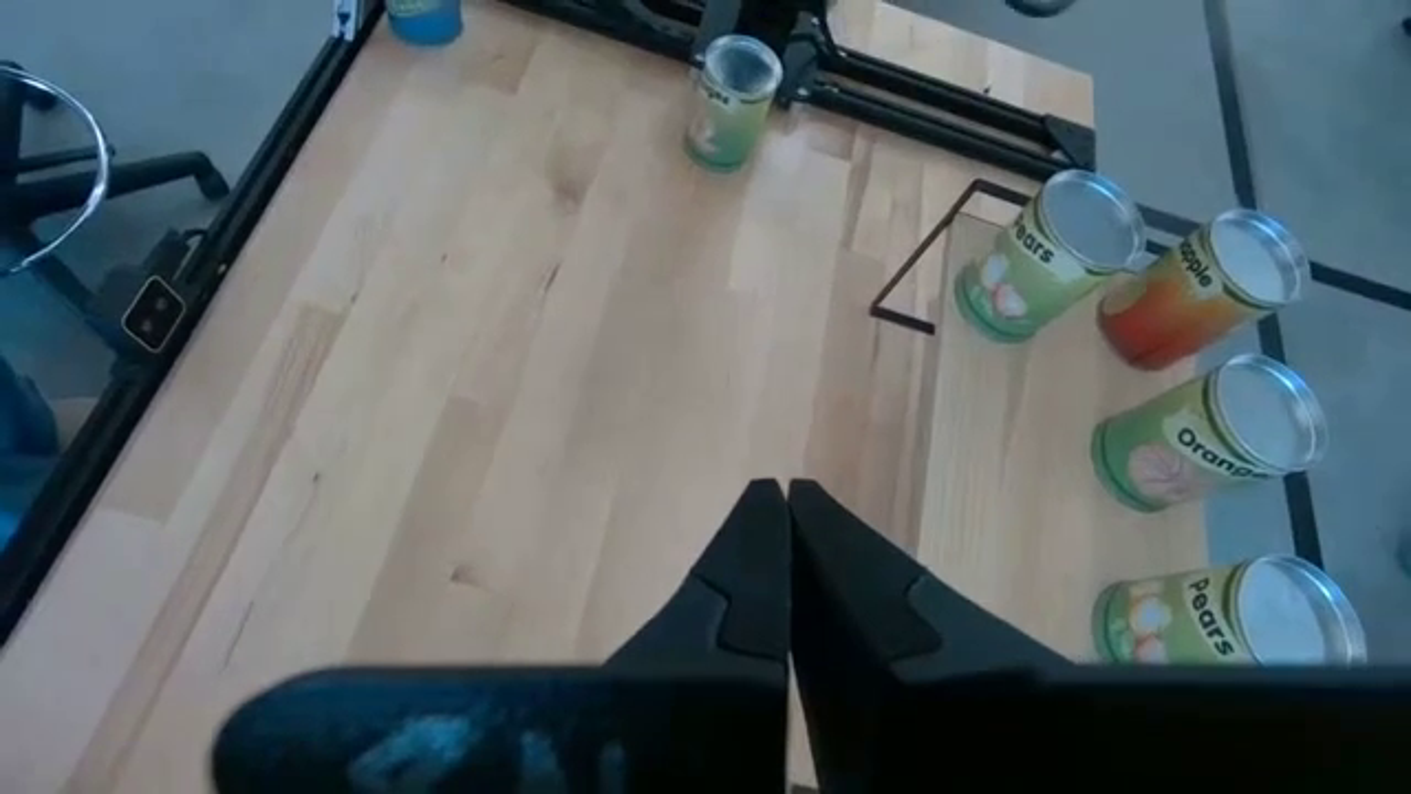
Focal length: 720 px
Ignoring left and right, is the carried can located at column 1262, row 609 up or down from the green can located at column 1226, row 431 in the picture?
down

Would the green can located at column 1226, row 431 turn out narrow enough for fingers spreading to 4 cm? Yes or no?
no

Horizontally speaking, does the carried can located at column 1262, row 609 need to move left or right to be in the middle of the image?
left

